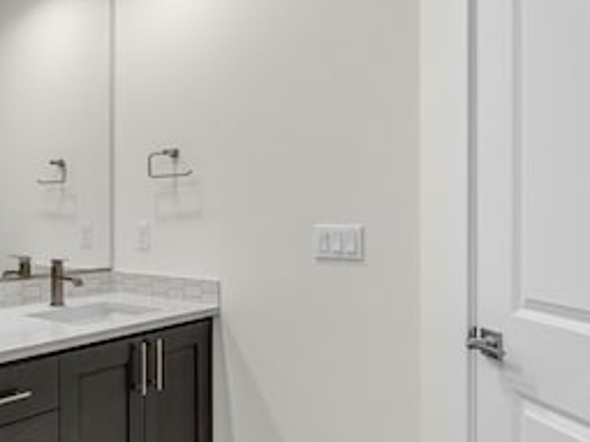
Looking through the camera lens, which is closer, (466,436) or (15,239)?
(466,436)

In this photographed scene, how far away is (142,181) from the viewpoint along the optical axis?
255cm

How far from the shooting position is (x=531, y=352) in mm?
1573

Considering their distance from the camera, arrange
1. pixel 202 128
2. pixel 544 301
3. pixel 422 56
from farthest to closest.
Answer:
pixel 202 128 > pixel 422 56 > pixel 544 301

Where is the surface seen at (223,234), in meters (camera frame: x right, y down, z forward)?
(-0.29, 0.05, 2.37)

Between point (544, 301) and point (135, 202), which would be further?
point (135, 202)

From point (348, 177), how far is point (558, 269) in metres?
0.79

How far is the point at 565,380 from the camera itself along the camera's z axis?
58.3 inches

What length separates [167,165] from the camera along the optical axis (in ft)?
8.19

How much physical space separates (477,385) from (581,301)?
1.36 feet

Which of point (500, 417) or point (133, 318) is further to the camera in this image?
point (133, 318)

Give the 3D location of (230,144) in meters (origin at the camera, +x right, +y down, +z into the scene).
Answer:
(-0.26, -0.30, 2.35)

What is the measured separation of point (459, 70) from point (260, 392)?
129 cm

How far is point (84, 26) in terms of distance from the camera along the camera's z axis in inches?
101

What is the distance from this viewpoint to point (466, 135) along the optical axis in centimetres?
176

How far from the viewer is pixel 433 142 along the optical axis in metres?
1.96

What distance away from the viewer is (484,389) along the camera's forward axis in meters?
1.72

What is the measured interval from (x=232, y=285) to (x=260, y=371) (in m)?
0.34

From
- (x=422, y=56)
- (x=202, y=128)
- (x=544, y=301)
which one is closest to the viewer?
(x=544, y=301)

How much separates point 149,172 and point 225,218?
17.1 inches

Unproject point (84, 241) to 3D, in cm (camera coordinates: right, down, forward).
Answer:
(-94, 9, 255)

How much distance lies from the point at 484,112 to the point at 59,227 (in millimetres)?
1671

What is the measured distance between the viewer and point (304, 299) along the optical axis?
222 cm
